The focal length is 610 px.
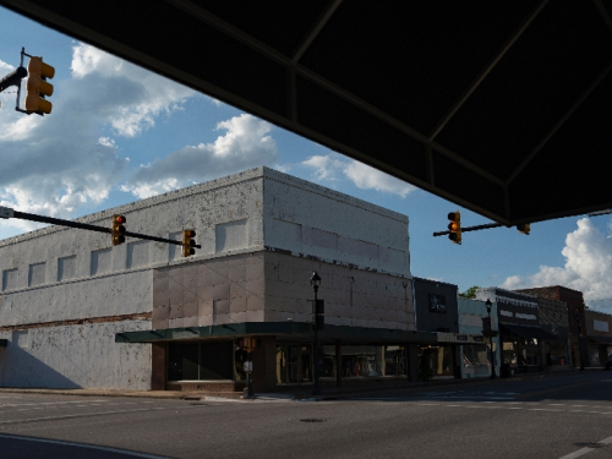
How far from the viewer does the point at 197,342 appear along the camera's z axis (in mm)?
32723

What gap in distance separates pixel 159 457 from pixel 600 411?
12845 millimetres

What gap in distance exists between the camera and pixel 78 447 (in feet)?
37.6

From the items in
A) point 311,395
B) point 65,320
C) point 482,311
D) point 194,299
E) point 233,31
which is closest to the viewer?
point 233,31

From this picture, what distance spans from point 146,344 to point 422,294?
18.7 meters

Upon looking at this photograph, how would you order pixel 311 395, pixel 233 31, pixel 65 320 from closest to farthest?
pixel 233 31, pixel 311 395, pixel 65 320

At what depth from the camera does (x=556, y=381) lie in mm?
36051

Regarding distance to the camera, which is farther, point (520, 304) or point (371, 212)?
point (520, 304)

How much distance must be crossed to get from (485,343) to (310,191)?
2507 centimetres

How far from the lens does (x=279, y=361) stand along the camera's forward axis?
3270 centimetres

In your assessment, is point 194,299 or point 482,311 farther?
point 482,311

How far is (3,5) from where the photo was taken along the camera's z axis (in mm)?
2595

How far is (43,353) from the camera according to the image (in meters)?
40.7

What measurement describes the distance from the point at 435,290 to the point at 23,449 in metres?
35.2

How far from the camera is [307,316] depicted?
32443mm

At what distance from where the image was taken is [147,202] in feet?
121

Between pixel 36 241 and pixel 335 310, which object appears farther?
pixel 36 241

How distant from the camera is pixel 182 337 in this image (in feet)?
101

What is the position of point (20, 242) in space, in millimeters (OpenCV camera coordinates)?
(-20845, 988, 44358)

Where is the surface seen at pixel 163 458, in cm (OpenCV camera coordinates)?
(-235, 378, 1007)

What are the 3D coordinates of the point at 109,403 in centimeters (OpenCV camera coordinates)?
(-785, 694, 2434)

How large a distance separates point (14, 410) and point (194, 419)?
815cm

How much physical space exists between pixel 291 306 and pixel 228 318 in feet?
10.9
